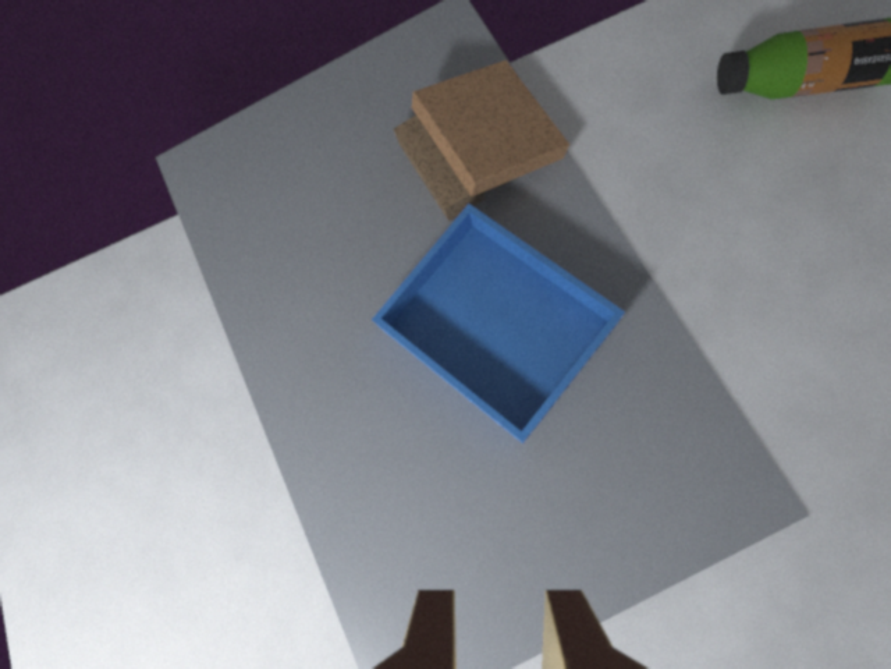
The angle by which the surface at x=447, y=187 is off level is 0°.
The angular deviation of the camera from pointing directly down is 16°.
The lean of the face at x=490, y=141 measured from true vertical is 72°.
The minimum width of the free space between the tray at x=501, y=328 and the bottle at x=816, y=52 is 19 cm.
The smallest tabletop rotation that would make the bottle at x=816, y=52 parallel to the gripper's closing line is 3°.
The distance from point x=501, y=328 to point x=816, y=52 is 30 cm.
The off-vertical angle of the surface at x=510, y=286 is 90°.
